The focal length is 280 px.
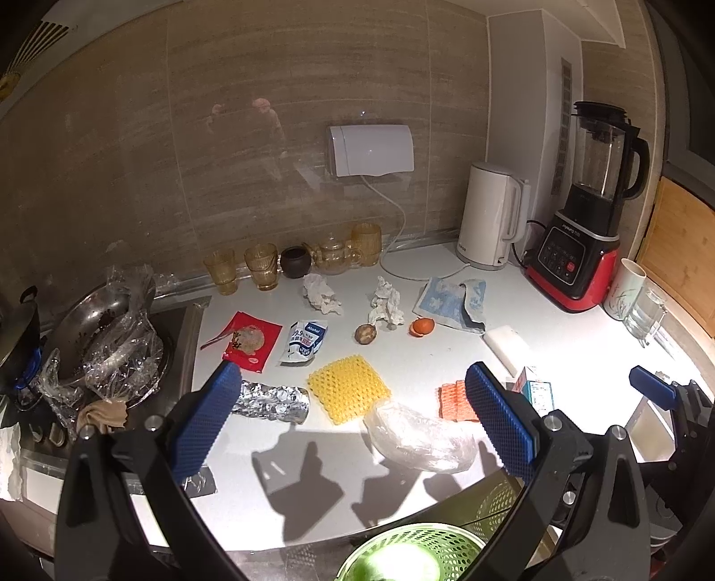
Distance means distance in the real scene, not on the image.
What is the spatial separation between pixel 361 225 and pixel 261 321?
32.5cm

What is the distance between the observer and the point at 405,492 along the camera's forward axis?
0.829 ft

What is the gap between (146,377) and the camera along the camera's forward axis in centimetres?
35.8

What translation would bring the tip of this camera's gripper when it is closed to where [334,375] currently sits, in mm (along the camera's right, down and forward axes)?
(-25, 86, 248)

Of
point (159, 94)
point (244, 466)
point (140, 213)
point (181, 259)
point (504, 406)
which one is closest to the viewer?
point (504, 406)

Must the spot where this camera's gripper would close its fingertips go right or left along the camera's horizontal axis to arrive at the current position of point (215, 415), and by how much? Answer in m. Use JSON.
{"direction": "left", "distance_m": 0.050}

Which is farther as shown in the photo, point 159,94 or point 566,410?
point 159,94

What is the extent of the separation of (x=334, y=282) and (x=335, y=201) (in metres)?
0.188

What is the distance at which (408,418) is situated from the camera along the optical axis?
1.085ft

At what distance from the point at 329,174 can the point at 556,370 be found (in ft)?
1.989

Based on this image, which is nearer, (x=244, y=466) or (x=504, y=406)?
(x=504, y=406)

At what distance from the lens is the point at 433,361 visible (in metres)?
0.417

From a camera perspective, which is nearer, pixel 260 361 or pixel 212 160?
pixel 260 361

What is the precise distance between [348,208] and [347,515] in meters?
0.601

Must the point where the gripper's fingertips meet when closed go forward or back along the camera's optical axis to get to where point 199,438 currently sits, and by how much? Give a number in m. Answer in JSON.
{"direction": "back", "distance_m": 0.059}

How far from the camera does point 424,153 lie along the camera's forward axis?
2.004ft

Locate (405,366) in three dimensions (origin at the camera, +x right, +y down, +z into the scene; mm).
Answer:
(83, 119, 414)

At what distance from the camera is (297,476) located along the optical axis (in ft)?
0.897

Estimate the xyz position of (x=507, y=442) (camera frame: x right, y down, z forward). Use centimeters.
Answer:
(5.1, 5.0, 7.0)

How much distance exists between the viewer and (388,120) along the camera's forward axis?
1.768 feet

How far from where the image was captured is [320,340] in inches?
17.96

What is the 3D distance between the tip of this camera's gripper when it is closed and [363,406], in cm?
24.6

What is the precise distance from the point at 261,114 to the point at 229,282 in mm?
374

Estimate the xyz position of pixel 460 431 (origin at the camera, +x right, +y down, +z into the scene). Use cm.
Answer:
(14.5, 18.7, 31.2)

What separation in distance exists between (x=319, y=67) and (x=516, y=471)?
64.8 cm

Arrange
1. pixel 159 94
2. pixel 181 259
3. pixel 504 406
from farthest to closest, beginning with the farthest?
pixel 181 259 → pixel 159 94 → pixel 504 406

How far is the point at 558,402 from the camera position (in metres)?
0.318
